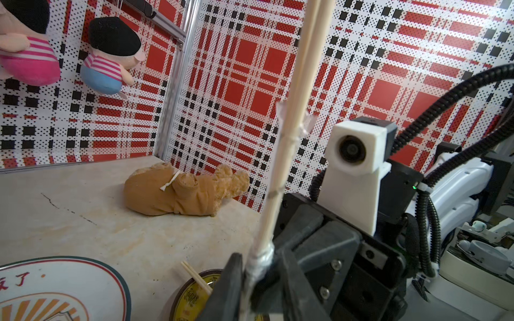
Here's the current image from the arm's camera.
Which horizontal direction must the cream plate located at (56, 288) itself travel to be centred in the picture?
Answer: right
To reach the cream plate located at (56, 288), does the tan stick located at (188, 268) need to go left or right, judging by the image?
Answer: left
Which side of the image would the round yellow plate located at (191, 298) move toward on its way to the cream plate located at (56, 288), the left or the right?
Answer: left
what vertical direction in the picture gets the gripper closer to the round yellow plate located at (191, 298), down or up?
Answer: down
